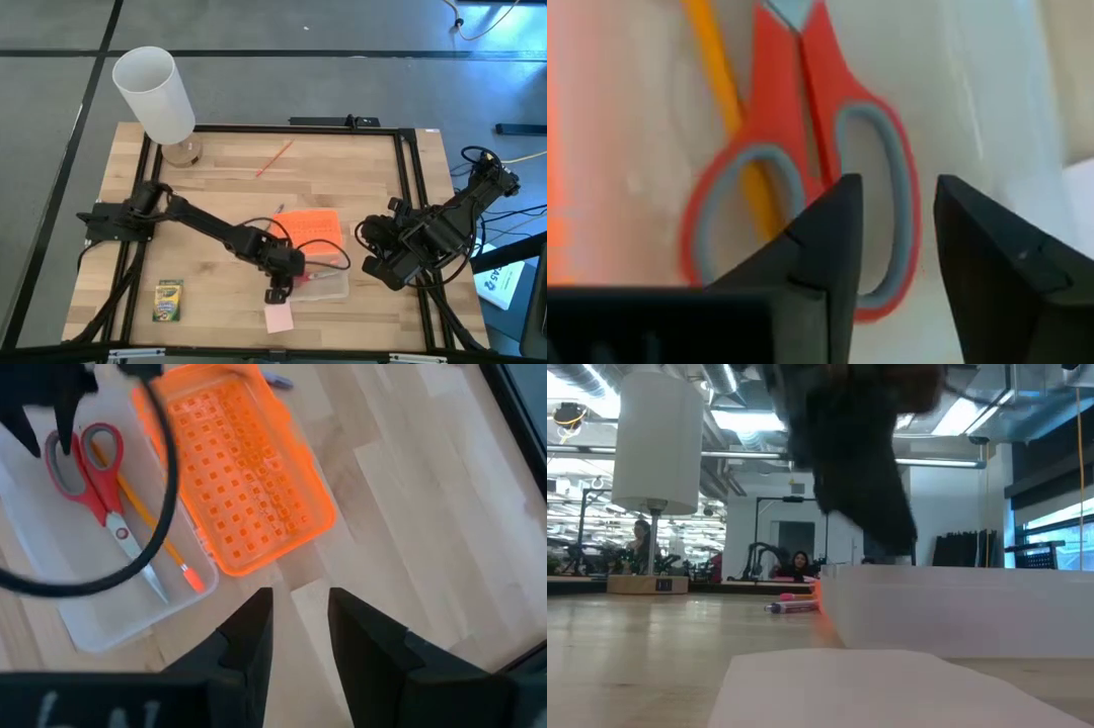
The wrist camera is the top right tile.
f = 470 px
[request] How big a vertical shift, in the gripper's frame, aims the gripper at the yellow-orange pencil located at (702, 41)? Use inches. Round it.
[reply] 1 up
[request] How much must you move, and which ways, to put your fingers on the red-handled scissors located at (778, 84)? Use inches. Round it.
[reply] 1 to the left / 1 up / 2 forward
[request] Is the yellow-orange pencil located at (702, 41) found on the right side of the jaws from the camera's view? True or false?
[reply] false
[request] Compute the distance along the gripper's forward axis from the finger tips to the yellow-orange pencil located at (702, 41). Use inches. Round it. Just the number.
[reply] 2
